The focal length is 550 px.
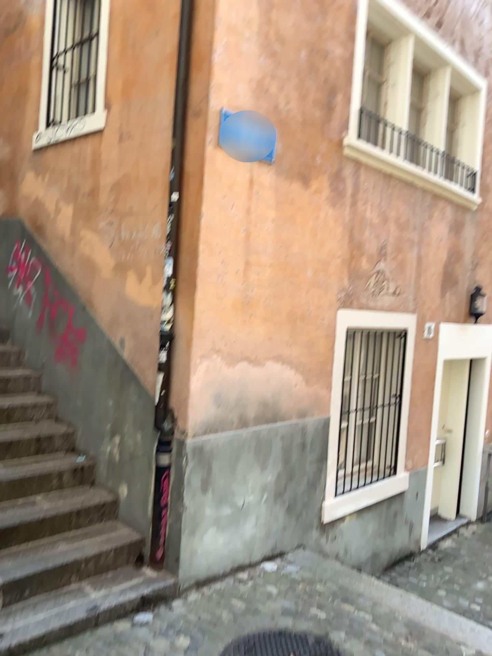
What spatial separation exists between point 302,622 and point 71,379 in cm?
238

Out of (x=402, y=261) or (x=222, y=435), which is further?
(x=402, y=261)

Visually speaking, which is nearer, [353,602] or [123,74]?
[353,602]

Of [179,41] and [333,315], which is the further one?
[333,315]

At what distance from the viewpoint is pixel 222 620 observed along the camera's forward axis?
3.10m

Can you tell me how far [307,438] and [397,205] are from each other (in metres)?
2.24

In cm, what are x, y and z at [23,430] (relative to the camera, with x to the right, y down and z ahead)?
(-159, 74, 387)

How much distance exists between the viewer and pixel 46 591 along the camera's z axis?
3037 millimetres

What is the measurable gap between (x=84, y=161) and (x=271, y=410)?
2366 millimetres

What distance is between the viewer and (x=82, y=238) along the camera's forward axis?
4.19 m

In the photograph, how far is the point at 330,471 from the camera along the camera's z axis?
177 inches

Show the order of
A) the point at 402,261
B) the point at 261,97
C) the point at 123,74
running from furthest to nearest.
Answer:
the point at 402,261 → the point at 123,74 → the point at 261,97

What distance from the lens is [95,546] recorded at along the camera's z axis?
3.27 metres

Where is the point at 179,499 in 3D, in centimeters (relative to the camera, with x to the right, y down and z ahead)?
(-42, 107, 336)

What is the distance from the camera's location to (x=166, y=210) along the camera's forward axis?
139 inches

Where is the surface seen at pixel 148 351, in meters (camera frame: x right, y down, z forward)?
(-0.65, 0.16, 3.60)

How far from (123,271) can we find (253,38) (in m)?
1.75

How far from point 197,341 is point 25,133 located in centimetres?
282

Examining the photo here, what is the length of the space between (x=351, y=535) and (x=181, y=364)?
8.57 ft

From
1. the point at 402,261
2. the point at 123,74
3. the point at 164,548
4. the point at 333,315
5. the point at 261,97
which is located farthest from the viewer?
the point at 402,261

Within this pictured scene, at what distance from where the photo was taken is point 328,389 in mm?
4387

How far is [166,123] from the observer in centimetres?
359

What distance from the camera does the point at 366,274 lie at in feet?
15.4
